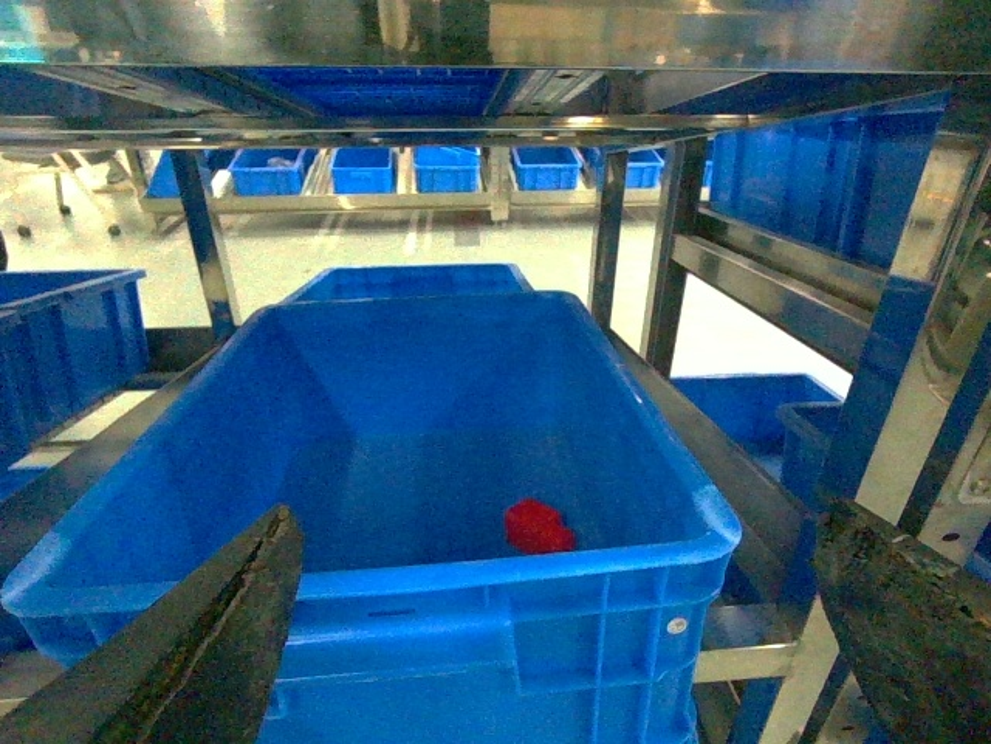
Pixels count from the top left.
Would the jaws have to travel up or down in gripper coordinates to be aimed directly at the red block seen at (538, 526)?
down
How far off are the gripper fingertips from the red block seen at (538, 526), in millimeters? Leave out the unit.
423
